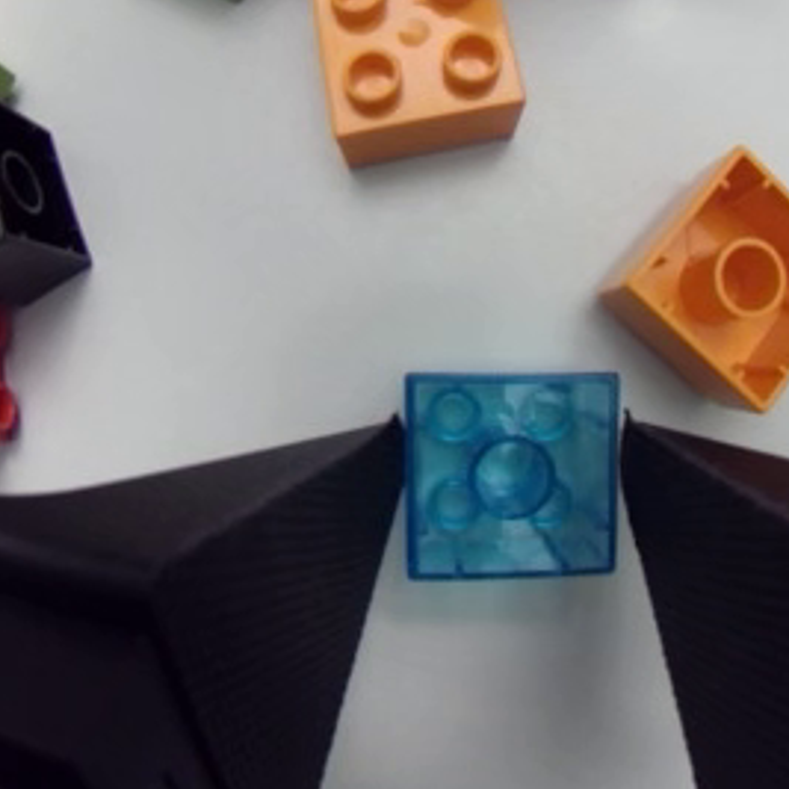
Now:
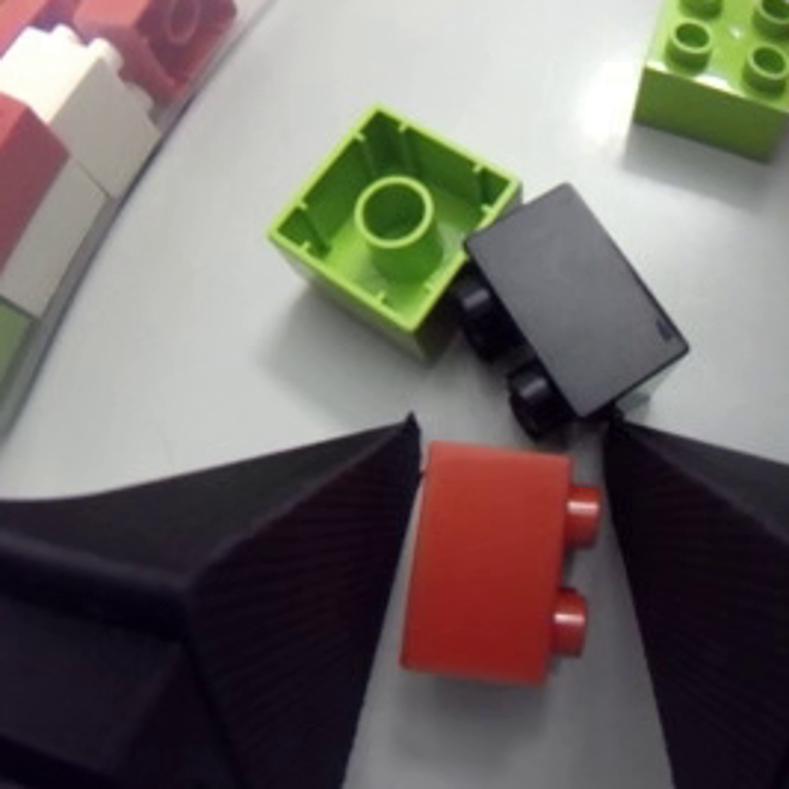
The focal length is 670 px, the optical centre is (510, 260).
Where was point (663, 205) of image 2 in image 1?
[133, 51]
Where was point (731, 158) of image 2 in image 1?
out of view
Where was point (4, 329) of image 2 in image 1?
out of view
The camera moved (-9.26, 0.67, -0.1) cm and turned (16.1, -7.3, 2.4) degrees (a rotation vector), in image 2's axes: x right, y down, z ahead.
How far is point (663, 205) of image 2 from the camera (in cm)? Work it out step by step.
Same point in image 1: (133, 51)
Lens distortion: too large to triangulate
Depth: about 13.3 cm
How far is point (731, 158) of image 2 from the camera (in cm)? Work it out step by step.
Same point in image 1: out of view, so can't triangulate
Depth: about 13.7 cm
